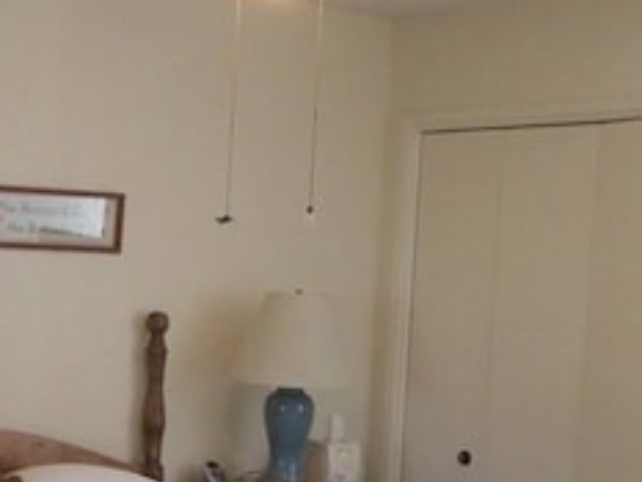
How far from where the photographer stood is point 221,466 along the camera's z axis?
404cm

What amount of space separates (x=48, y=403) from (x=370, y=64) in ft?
5.67

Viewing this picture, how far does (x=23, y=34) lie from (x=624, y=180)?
1.88 m

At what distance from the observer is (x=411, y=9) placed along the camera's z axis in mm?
4293

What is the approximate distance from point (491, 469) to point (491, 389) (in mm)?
268

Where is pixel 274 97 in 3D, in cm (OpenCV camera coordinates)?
(-17, -49, 417)

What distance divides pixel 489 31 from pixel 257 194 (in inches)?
37.5

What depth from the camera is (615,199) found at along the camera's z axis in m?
3.81

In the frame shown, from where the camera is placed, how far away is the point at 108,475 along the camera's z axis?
3426 mm

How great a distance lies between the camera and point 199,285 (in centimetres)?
399

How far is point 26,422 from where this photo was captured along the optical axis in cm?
358

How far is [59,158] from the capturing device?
365 centimetres

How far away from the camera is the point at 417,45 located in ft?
14.4

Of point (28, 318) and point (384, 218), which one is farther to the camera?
point (384, 218)

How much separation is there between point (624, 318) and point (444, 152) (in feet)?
3.04

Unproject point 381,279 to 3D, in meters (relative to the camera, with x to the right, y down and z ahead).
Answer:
(0.22, 0.14, 4.47)

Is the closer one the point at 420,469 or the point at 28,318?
the point at 28,318

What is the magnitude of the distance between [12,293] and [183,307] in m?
0.62

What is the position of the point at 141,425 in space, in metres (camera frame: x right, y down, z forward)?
(-0.58, 0.59, 3.82)

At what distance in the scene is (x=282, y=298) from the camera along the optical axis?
3867 millimetres
